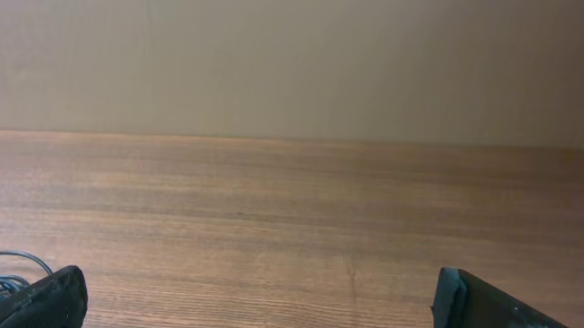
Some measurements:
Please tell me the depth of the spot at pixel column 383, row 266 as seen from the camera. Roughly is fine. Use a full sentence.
The spot at pixel column 383, row 266 sits 37 centimeters from the camera.

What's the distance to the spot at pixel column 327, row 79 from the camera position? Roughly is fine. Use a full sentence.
Looking through the camera, the spot at pixel column 327, row 79 is about 59 centimeters away.

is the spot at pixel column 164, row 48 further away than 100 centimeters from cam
No

